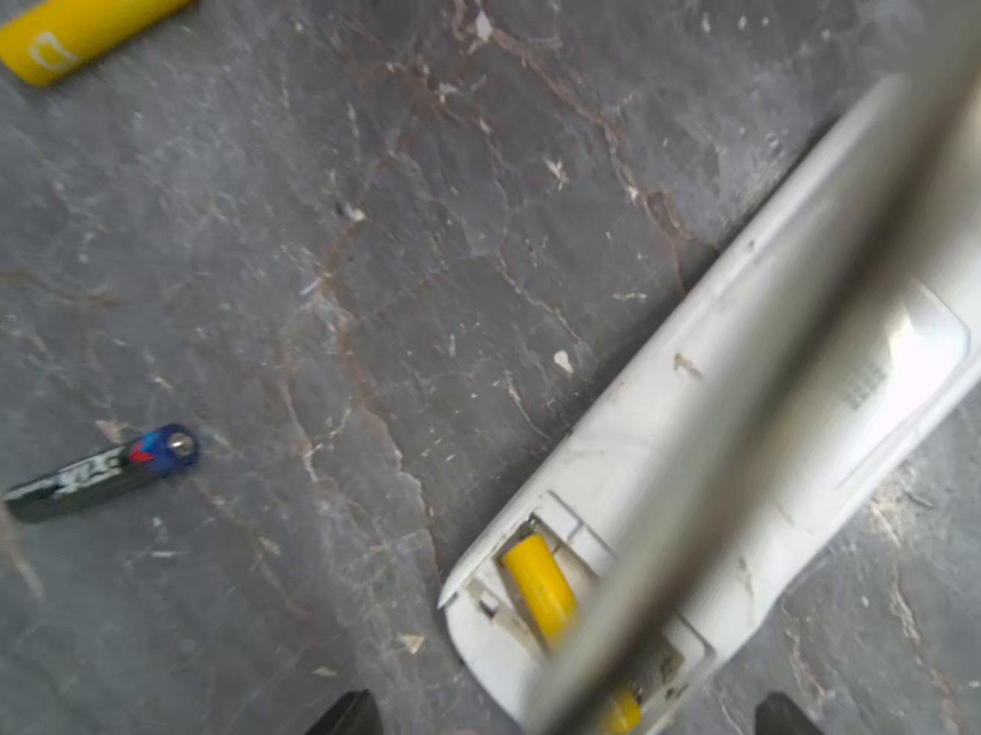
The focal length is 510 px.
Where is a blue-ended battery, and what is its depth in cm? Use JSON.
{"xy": [123, 467], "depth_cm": 11.6}
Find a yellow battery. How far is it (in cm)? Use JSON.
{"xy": [48, 42], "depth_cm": 10.9}
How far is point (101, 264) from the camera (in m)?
0.122
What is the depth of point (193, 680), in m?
0.131
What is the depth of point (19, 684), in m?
0.132
